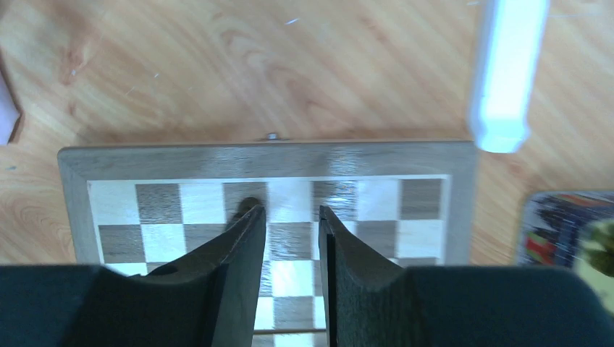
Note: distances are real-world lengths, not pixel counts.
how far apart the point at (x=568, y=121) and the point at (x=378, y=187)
That's roughly 15.6 cm.
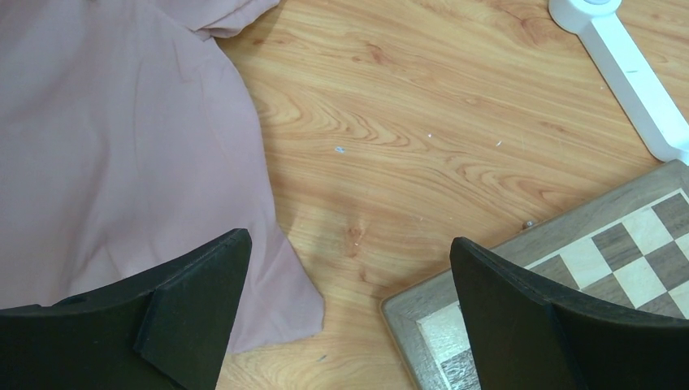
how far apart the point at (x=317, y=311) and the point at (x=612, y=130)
That's roughly 31.8 cm.
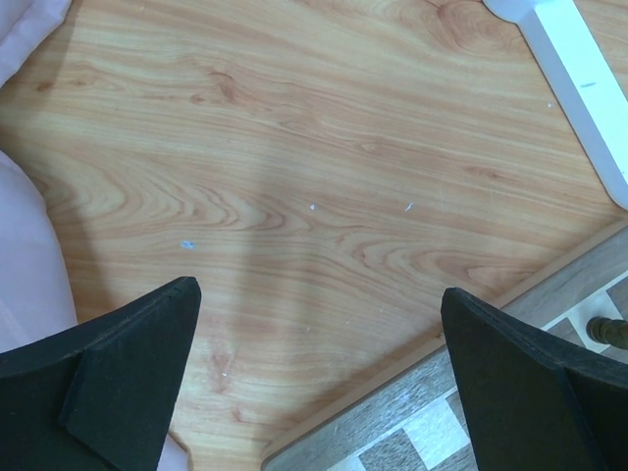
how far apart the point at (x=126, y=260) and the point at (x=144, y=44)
That's roughly 14.1 cm.
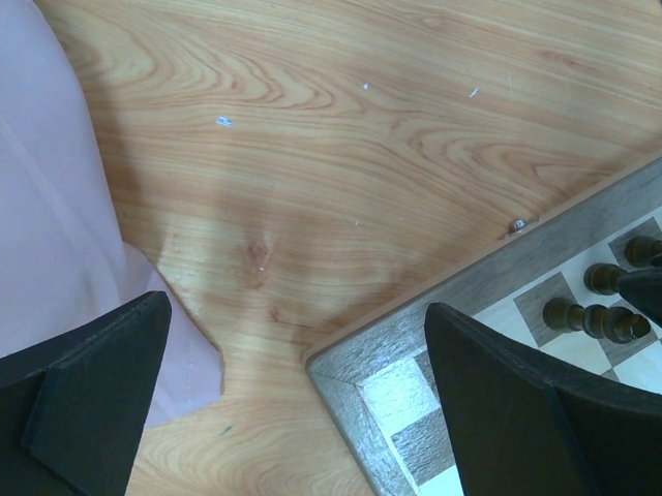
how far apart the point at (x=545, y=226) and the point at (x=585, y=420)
That's roughly 19.8 cm.
